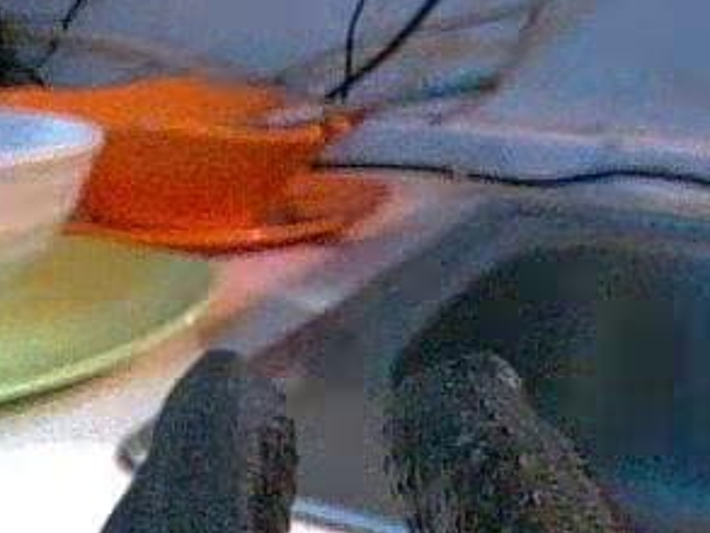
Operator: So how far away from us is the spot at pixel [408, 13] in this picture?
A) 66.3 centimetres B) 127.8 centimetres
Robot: A)
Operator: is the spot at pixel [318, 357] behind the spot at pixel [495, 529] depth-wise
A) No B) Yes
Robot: B)
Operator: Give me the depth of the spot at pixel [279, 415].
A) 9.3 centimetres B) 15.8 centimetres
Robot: A)
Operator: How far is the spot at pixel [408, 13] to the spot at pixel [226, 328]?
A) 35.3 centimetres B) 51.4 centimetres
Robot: A)
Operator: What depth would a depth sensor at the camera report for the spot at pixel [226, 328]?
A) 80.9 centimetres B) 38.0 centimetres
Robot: B)
